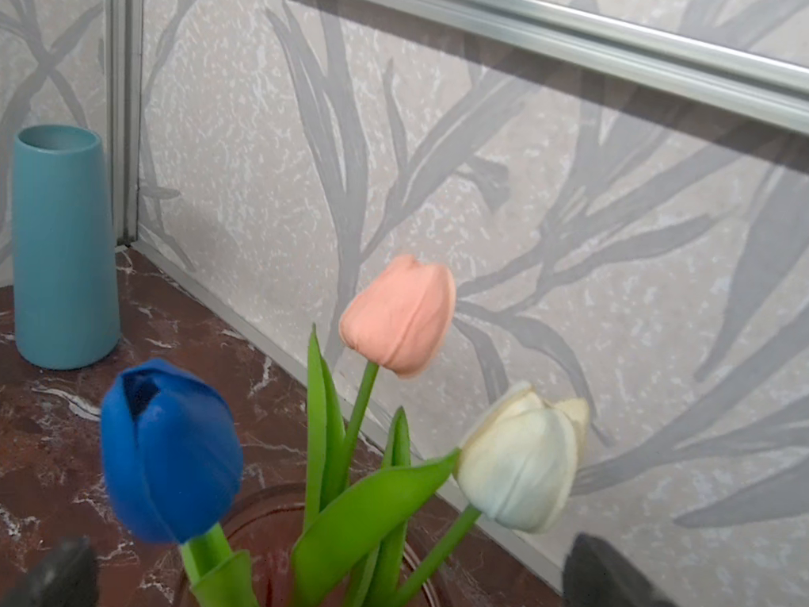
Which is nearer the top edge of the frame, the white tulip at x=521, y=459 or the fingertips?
The white tulip at x=521, y=459 is nearer the top of the frame than the fingertips.
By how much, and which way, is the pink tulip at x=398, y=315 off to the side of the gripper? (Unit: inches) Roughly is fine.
For the pink tulip at x=398, y=315: 1 inch right.
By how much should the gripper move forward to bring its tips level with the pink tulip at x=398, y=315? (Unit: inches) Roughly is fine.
About 4 inches.
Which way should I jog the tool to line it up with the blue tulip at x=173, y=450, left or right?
From what I can see, left.
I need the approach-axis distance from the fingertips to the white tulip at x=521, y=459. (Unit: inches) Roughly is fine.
Approximately 2 inches.
